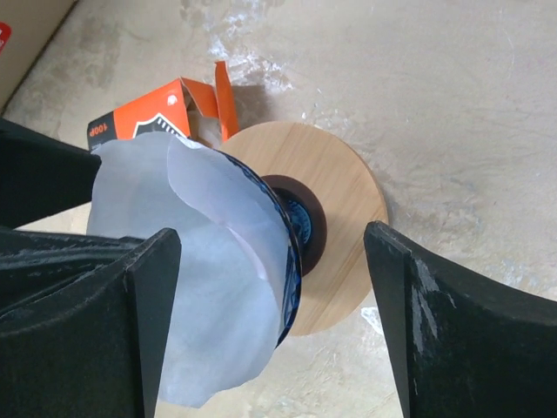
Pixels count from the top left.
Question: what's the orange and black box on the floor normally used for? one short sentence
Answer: It's packaging for holding and storing a product.

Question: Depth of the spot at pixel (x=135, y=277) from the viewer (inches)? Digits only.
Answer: 3.8

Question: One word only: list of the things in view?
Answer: Can't, a list of everything here won't fit in one word.

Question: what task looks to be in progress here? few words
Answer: placing a paper filter

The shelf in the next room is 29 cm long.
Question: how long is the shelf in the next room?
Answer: 29 cm

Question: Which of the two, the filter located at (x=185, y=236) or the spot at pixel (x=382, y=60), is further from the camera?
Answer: spot at pixel (x=382, y=60)

